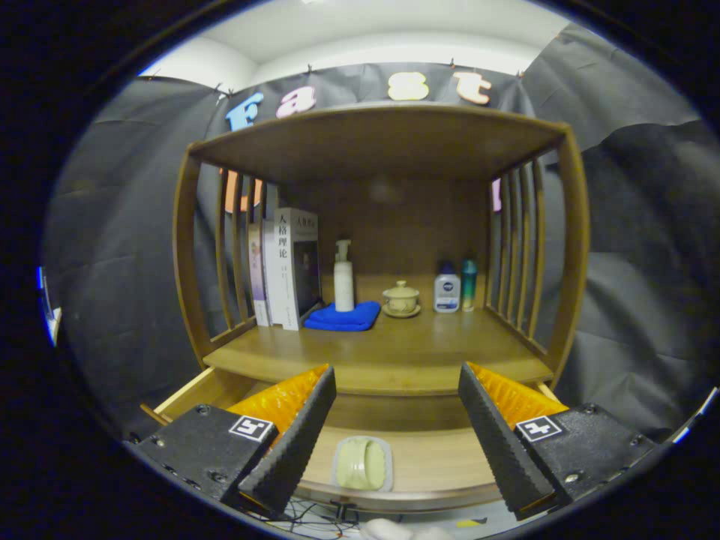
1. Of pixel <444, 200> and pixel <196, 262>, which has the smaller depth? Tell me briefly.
From the camera's viewpoint, the closer of pixel <444, 200> and pixel <196, 262> is pixel <444, 200>.
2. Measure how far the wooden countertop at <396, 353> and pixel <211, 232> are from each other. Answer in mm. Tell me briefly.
The distance of the wooden countertop at <396, 353> from pixel <211, 232> is about 1190 millimeters.
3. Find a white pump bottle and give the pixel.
<343, 277>
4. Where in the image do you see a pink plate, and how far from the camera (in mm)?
This photo doesn't show any pink plate.
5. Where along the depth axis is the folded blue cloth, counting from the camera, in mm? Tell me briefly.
The distance from the camera to the folded blue cloth is 484 millimeters.
